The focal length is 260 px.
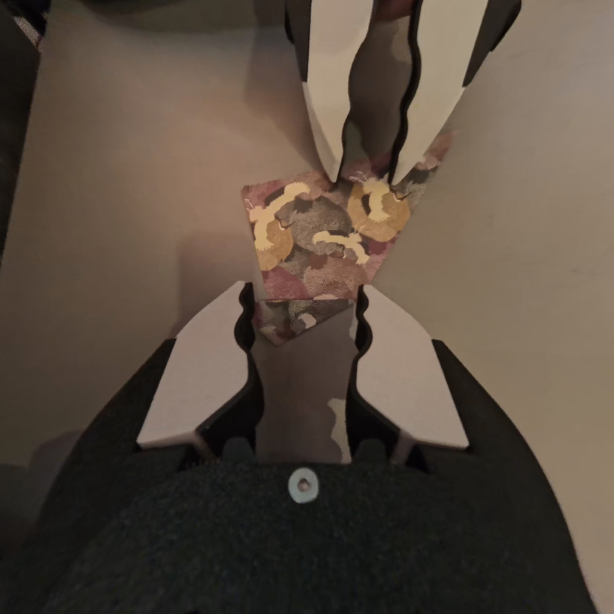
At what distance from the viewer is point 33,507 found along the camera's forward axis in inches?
6.34

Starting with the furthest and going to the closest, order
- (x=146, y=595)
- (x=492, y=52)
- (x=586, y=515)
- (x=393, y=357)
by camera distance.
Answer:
(x=492, y=52), (x=586, y=515), (x=393, y=357), (x=146, y=595)

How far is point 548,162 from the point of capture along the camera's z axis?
0.173 metres

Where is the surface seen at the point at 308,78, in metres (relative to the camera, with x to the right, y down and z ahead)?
(0.001, -0.114, 0.128)

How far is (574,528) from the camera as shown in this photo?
0.496 ft

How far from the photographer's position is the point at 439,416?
66 mm

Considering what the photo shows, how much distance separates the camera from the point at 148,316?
17.2 centimetres

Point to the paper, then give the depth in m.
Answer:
(315, 239), 0.174 m

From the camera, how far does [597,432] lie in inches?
6.13

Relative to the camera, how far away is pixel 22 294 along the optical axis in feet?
0.574

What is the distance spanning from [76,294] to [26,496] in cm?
12.9

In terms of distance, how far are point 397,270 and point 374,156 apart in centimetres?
8.1

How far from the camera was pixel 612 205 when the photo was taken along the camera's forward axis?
16.9 centimetres

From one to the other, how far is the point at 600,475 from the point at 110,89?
0.412 meters

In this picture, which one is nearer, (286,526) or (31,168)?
(286,526)

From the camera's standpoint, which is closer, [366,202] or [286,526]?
[286,526]

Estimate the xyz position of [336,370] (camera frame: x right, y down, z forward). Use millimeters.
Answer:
(19, 40, 165)

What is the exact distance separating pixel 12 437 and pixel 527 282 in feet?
1.136
